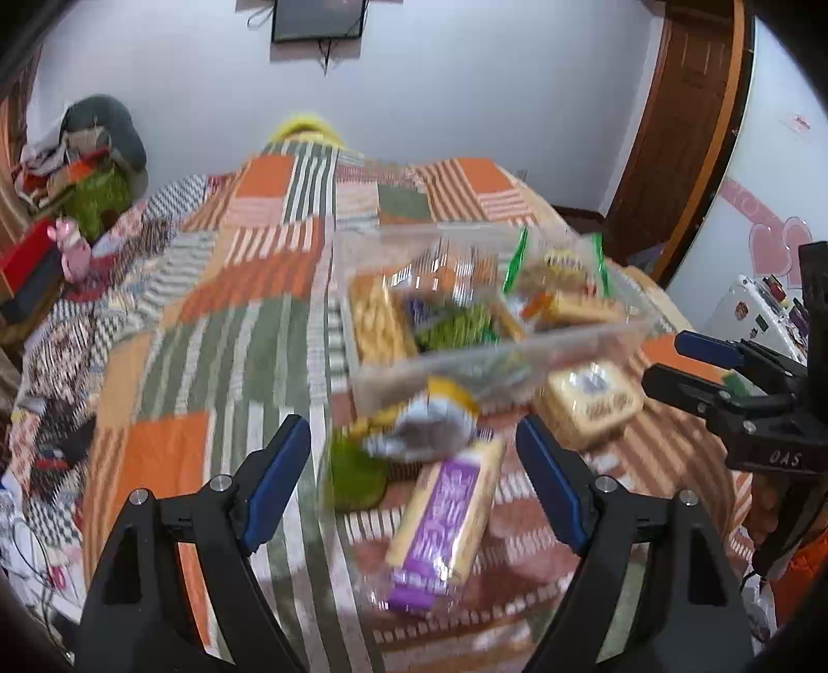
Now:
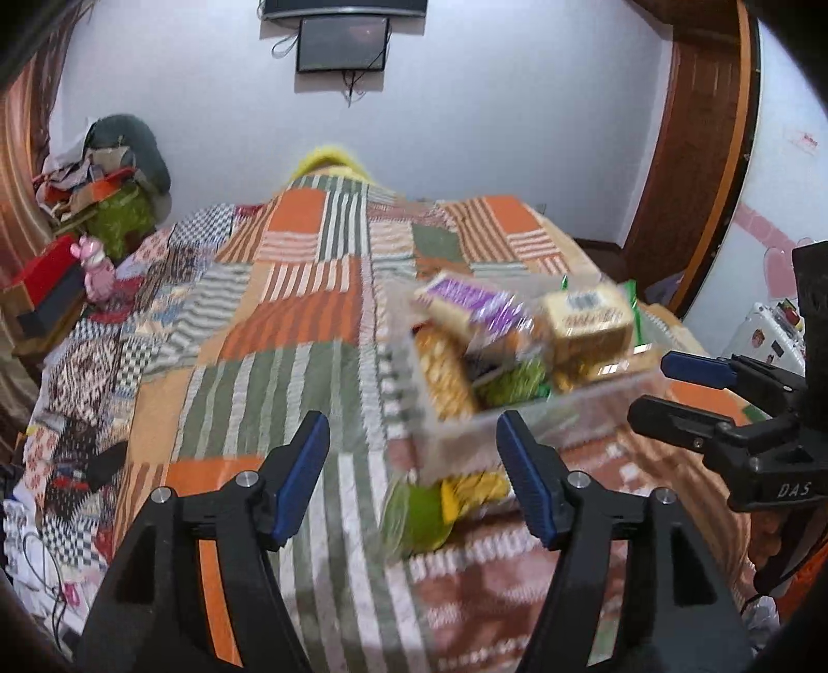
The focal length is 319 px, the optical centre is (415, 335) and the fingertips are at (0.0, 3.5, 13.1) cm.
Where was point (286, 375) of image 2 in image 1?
[236, 332]
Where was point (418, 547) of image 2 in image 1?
[351, 504]
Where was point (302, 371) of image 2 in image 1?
[251, 326]
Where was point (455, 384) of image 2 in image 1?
[389, 329]
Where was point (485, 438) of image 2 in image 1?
[421, 384]
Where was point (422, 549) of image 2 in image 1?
[355, 507]
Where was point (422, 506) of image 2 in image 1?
[359, 461]
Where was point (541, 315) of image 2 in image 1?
[485, 259]
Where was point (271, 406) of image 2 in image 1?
[220, 363]
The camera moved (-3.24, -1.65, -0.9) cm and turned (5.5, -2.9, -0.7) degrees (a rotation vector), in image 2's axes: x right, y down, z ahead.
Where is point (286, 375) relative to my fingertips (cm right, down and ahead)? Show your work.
In image 1: (236, 332)
Lens distortion: too large to triangulate
Depth ≈ 27.7 cm
Right of the camera ≈ -11.9 cm
Down from the camera ≈ 3.7 cm
From the fingertips = (right, down, depth) - fingertips = (-11.9, 3.7, 27.7) - (0.0, 3.5, 13.1) = (-11.9, 0.2, 14.6) cm
Would closing now pinch that exact spot? no
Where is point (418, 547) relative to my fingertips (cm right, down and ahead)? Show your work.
In image 1: (351, 504)
Lens distortion: too large to triangulate
Depth ≈ 15.9 cm
Right of the camera ≈ 0.2 cm
Down from the camera ≈ 12.6 cm
From the fingertips = (right, down, depth) - fingertips = (0.2, 12.6, 15.9) - (0.0, 3.5, 13.1) = (0.2, 9.1, 2.8) cm
Would closing now pinch that exact spot? no
